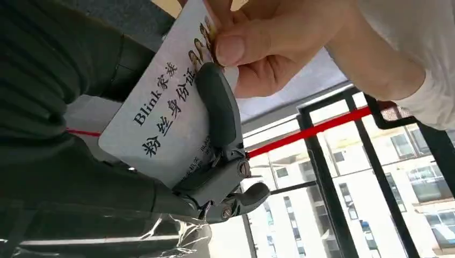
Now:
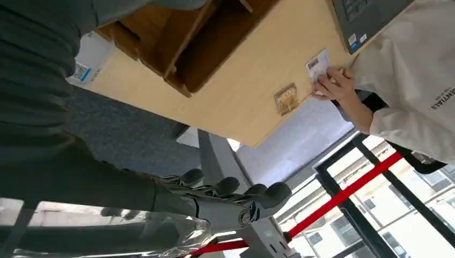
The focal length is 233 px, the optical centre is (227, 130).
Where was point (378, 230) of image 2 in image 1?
[334, 177]
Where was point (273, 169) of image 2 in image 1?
[259, 96]
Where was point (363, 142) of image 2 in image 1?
[353, 96]
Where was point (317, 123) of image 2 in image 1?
[316, 64]
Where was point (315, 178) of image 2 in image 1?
[296, 118]
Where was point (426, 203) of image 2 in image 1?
[384, 165]
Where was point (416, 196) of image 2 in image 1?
[378, 157]
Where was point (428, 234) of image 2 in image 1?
[372, 188]
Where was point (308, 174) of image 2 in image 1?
[290, 112]
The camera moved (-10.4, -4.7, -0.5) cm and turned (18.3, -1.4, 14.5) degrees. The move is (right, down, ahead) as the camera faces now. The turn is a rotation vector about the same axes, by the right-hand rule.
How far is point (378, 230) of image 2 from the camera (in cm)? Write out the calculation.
Match in image 1: (334, 177)
Lens distortion: small
Without the rotation = (334, 177) rotated by (-18.3, 1.4, -14.5) degrees = (372, 229)
Shift in x = 372 - 378 = -6 px, too small to triangulate
Estimated depth ≈ 284.8 cm
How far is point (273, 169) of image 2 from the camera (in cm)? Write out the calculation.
Match in image 1: (259, 96)
Lens distortion: small
Without the rotation = (259, 96) rotated by (-18.3, 1.4, -14.5) degrees = (265, 163)
Shift in x = 265 - 273 = -8 px, too small to triangulate
Estimated depth ≈ 298.2 cm
